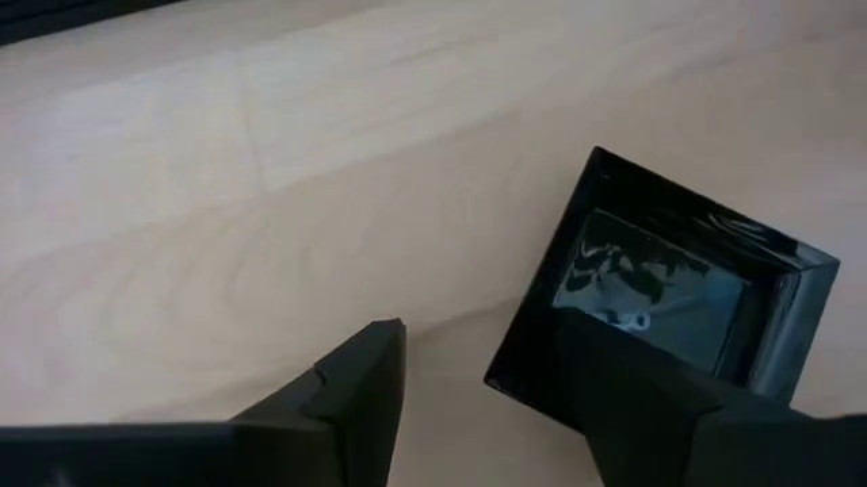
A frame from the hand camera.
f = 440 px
**Question:** You're looking through the wrist camera. How would you move to aim straight at the small square black plate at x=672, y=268?
**Answer:** Shift 1.9 inches right and 0.6 inches up.

**Question:** Find the distance between the small square black plate and the camera.
**Answer:** Its depth is about 4.2 inches.

